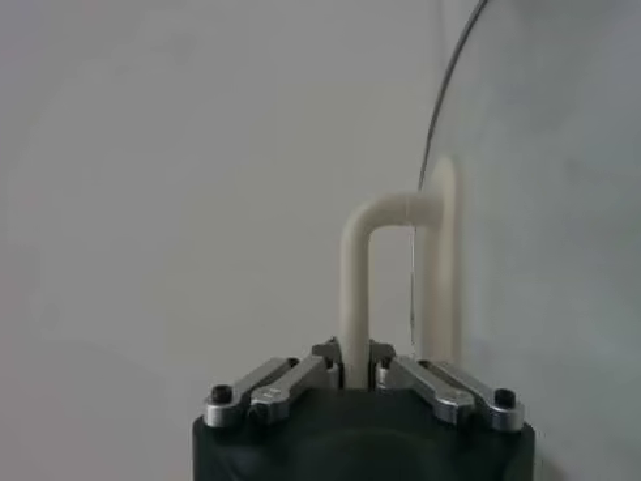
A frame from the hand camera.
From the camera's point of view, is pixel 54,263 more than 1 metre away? no
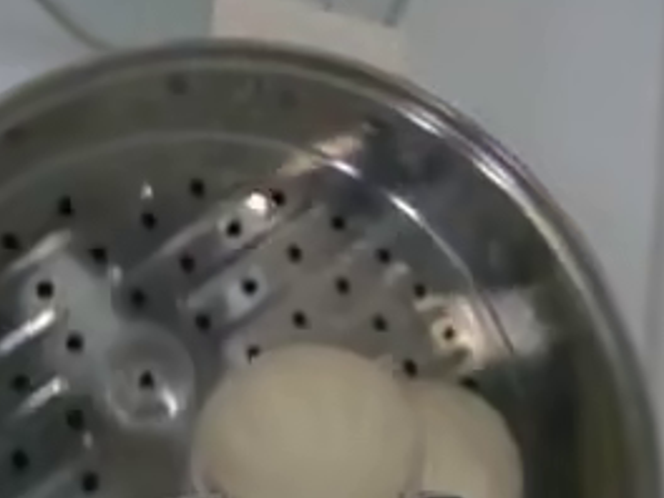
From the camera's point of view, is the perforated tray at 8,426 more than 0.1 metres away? yes
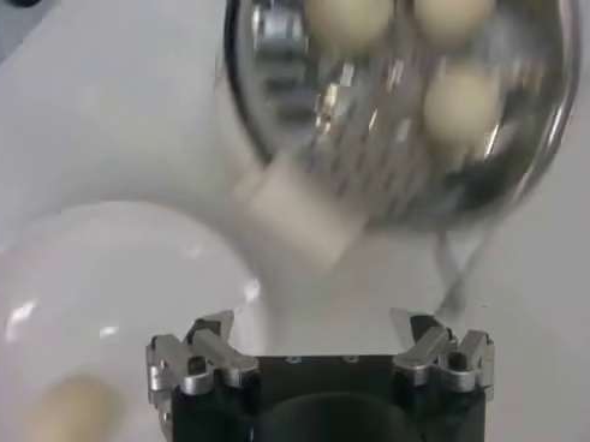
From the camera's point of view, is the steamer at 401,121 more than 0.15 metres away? yes
